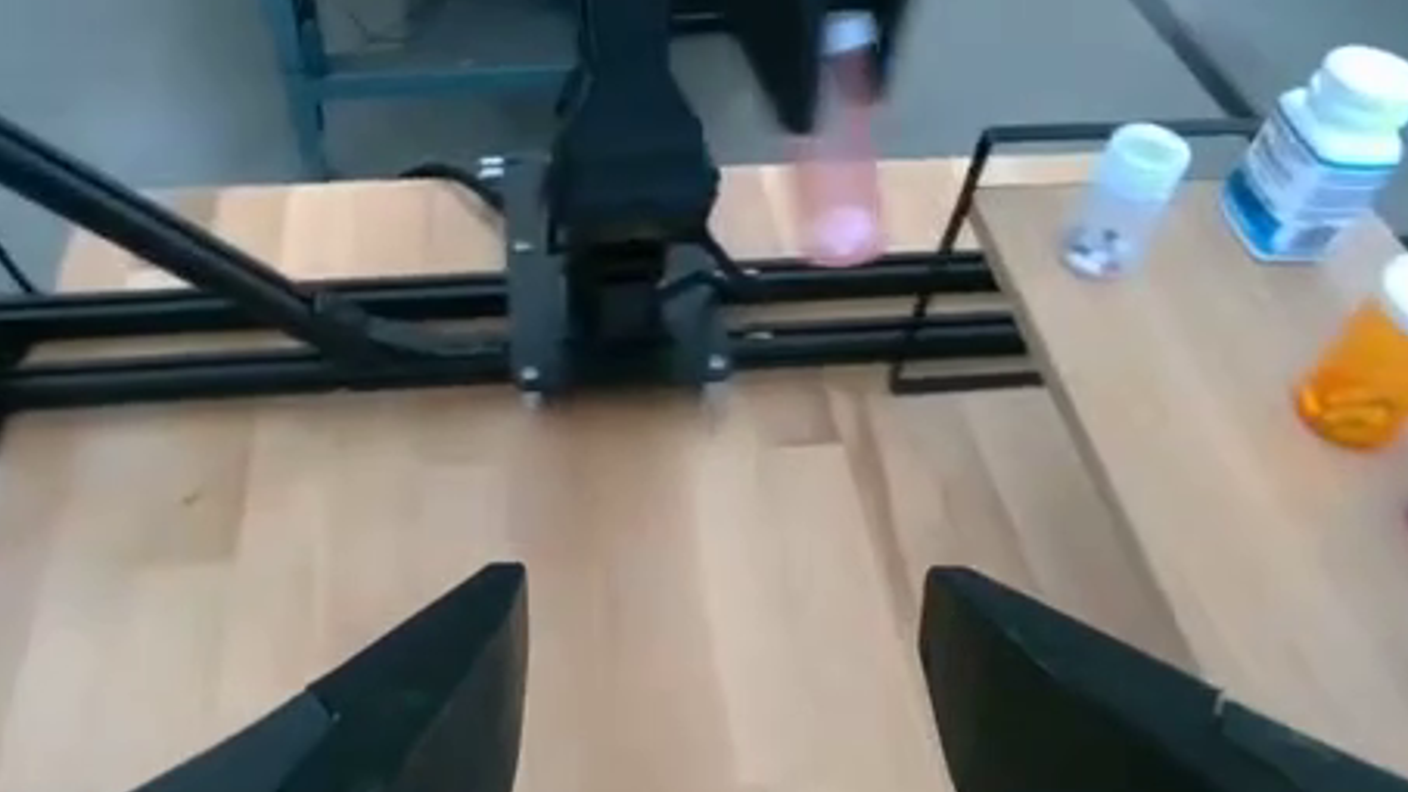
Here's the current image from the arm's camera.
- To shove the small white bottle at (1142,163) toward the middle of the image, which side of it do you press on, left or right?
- Right.
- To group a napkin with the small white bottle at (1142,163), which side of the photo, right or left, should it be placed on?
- Right.
